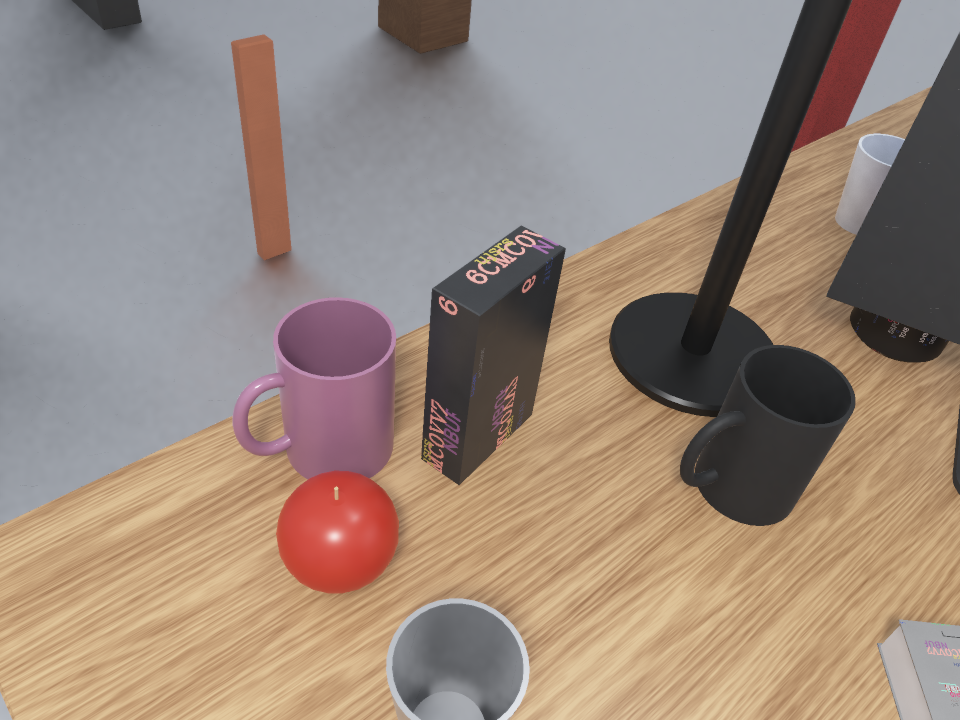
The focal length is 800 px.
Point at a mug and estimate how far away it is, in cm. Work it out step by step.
Position in the image: (765, 442)
Opposite edges: (718, 511), (818, 356)
Apparent size = √((818 - 718)² + (511 - 356)²) = 184 px
Actual size ≈ 13.5 cm
Depth = focal length × actual size / apparent size = 800 × 13.5 / 184 = 58.7 cm
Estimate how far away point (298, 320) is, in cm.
56.3
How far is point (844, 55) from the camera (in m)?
2.269
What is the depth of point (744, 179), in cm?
59.5
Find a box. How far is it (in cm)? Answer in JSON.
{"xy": [487, 350], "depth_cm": 51.8}
